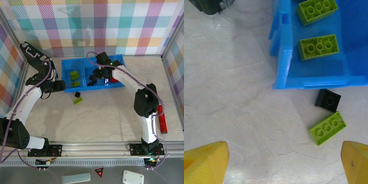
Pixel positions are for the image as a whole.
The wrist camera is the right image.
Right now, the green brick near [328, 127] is 19 cm from the gripper tips.
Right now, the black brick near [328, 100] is 18 cm from the gripper tips.
